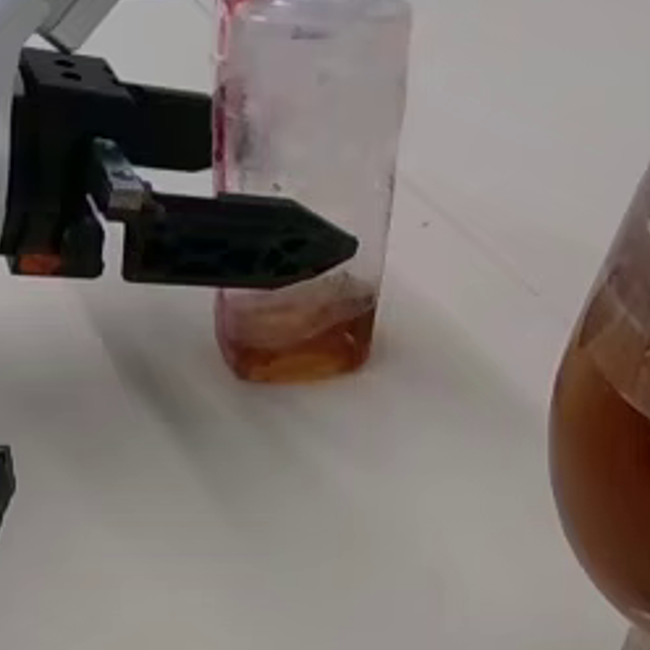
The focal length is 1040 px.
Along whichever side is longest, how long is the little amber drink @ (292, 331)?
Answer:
2.1 inches
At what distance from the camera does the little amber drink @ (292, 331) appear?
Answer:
13.9 inches
